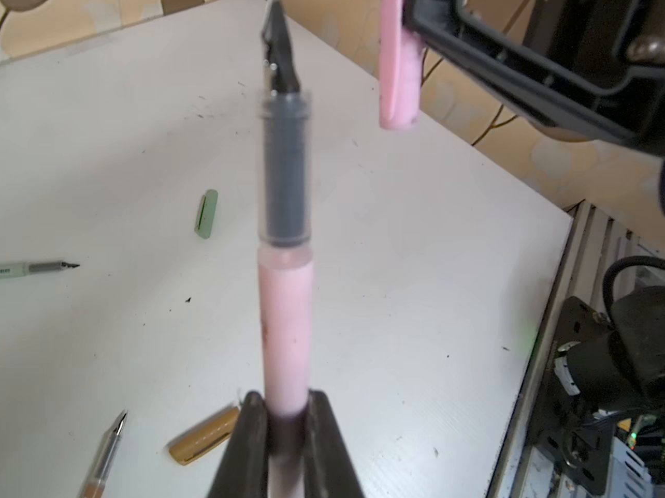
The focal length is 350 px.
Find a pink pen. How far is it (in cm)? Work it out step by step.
Pixel: (285, 231)
Opposite edges: (258, 252), (311, 250)
Span in the image = √((311 − 258)² + (252 − 250)²) = 53 px
Physical span ≈ 1.1 cm
Distance = focal length × physical span ÷ span in the image = 350 × 1.1 ÷ 53 = 7.3 cm
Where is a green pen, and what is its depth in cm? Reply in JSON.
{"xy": [9, 270], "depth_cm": 30.6}
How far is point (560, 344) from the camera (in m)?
0.39
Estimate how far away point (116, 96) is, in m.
0.46
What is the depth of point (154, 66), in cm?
51.3
